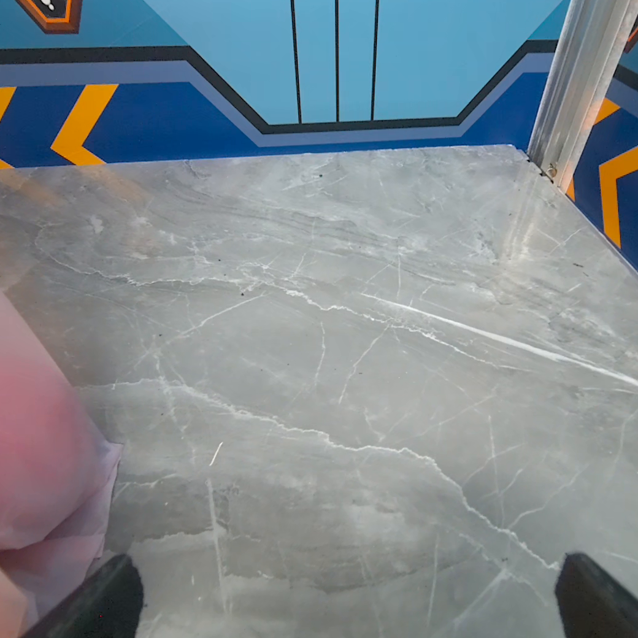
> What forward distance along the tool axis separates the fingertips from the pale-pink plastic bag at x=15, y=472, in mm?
Something like 45 mm.
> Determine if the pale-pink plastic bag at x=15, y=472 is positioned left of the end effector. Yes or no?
yes
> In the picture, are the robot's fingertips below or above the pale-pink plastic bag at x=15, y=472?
The robot's fingertips appear below the pale-pink plastic bag at x=15, y=472 in the picture.
